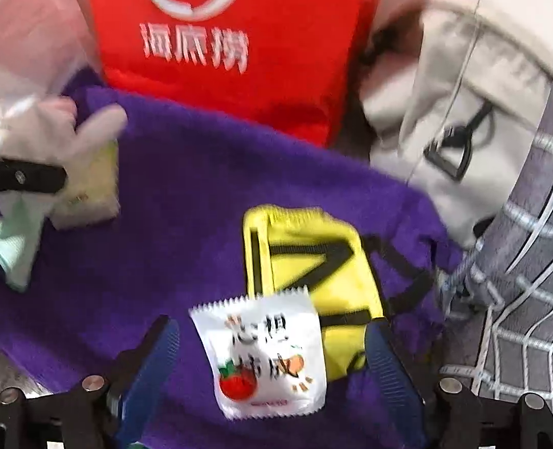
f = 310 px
Q1. How far into the scene is the point at x=452, y=394, counting from the camera? Answer in a sentence.
A1. I'd estimate 2.6 inches.

Q2. Measured from the camera, is the point at x=323, y=161 farther than the point at x=163, y=277?
A2. Yes

Q3. between the point at x=74, y=224 and the point at x=527, y=256 which is further from camera
Answer in a sentence.
A3. The point at x=74, y=224 is more distant.

Q4. camera to the point at x=123, y=15 distance pls
Tell me briefly.
A4. 7.5 inches, roughly.

Q5. How far back from the lens is the point at x=355, y=260? Tell me briefly.
A5. Approximately 7.1 inches.

